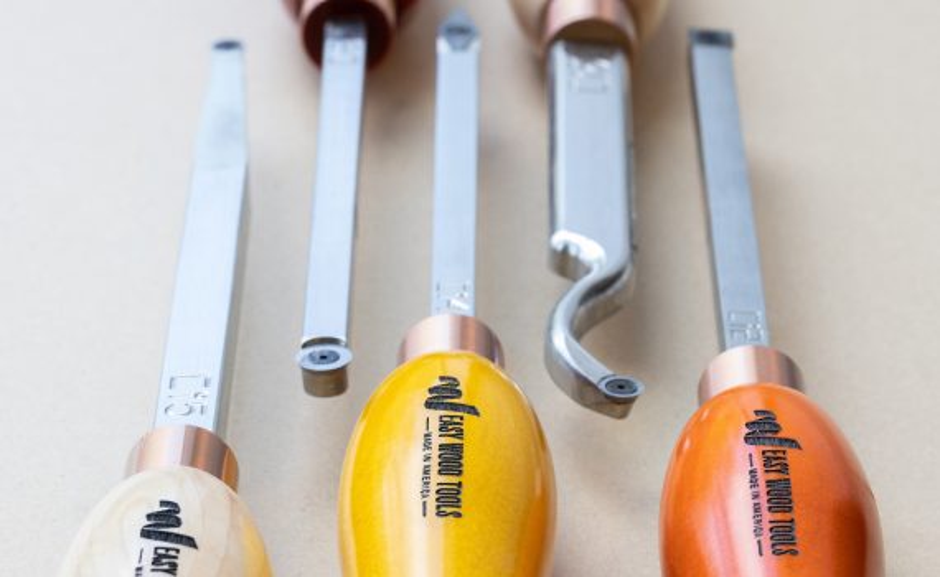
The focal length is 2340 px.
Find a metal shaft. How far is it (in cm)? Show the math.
Location: (208, 259)
Endpoints: (192, 424), (231, 42)
Size in the image = sqrt((231 - 192)**2 + (424 - 42)**2) = 384 px
Physical size ~ 7.9 cm
Depth = focal length * physical size / size in the image = 2340 * 7.9 / 384 = 48.1 cm
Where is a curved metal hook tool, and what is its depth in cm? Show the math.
Location: (589, 216)
Endpoints: (589, 45), (589, 408)
Size in the image = 408 - 45 = 363 px
Physical size ~ 7.8 cm
Depth = focal length * physical size / size in the image = 2340 * 7.8 / 363 = 50.3 cm
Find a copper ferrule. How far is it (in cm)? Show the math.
Location: (185, 452)
Endpoints: (134, 447), (235, 459)
Size in the image = sqrt((235 - 134)**2 + (459 - 447)**2) = 102 px
Physical size ~ 1.9 cm
Depth = focal length * physical size / size in the image = 2340 * 1.9 / 102 = 43.6 cm
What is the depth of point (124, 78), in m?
0.555
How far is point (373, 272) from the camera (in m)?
0.516
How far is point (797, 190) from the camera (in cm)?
53.8
